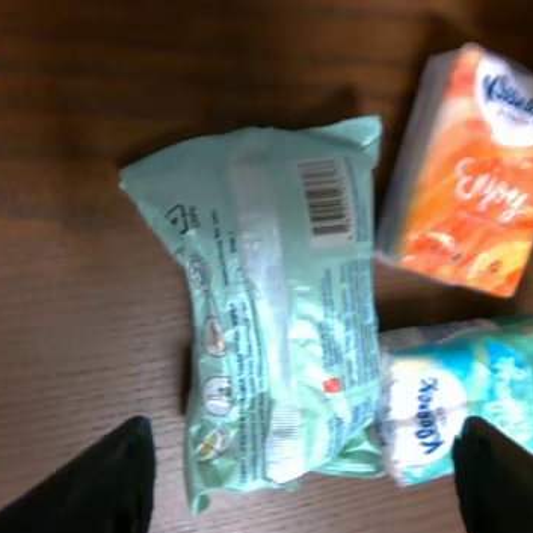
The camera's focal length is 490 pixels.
(1) Q: in the gripper's frame, how should the end effector translate to align with the pale green packet at (252, 197)?
Solution: 1.3 cm left / 3.0 cm up
(2) In the direction the gripper is pointing, how far off is the pale green packet at (252, 197)?
Solution: 6.5 cm
